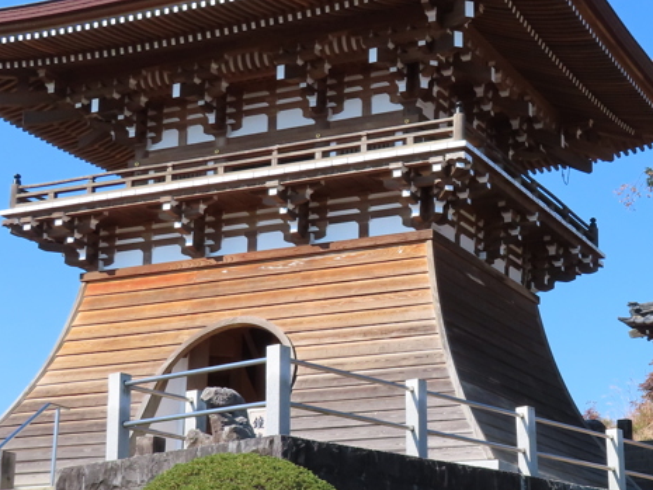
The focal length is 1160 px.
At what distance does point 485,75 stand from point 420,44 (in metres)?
1.15

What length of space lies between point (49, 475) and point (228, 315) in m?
2.86

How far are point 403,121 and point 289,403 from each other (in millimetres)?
6689

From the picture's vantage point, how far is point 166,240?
1604 centimetres

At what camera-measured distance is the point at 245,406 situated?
896cm

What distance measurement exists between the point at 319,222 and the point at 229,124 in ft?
6.80

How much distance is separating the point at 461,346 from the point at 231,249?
3.53m

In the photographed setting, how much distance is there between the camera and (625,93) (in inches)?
667

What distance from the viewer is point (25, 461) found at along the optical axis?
14775mm

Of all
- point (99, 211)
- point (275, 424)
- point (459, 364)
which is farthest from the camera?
point (99, 211)

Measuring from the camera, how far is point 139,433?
10407mm

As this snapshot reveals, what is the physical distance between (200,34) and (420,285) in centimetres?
417

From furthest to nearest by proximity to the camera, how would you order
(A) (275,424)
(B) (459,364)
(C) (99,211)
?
(C) (99,211), (B) (459,364), (A) (275,424)

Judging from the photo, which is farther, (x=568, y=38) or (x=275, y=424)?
(x=568, y=38)

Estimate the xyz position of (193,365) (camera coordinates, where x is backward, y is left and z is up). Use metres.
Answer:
(-15.44, 1.72, -1.58)

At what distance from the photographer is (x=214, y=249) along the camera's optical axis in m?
15.6

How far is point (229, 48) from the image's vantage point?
15.3 m

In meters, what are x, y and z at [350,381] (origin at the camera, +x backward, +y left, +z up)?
(-13.62, -0.28, -1.59)

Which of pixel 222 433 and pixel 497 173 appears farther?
pixel 497 173

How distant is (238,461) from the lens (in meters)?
7.70

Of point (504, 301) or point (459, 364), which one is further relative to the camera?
point (504, 301)

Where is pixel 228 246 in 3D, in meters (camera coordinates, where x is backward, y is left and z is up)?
(-15.62, 1.27, -0.03)

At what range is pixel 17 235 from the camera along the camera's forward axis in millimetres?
16474
